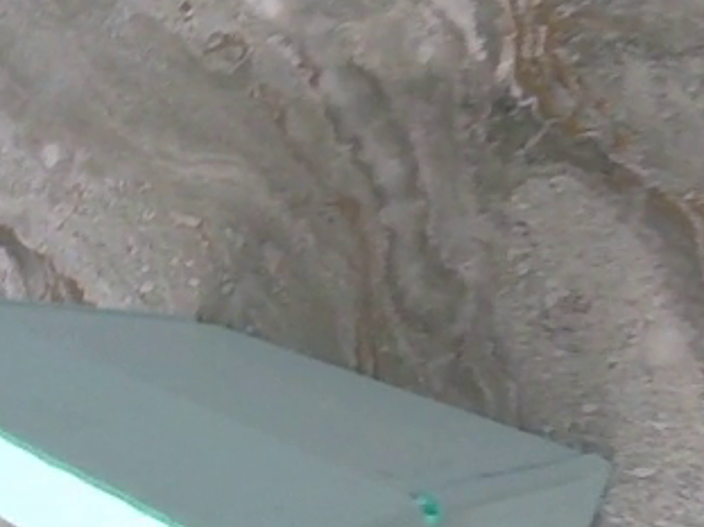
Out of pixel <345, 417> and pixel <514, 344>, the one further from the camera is pixel <514, 344>.
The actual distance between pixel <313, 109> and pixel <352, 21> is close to 0.033 meters.
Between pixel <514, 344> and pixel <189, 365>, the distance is 0.094 meters.
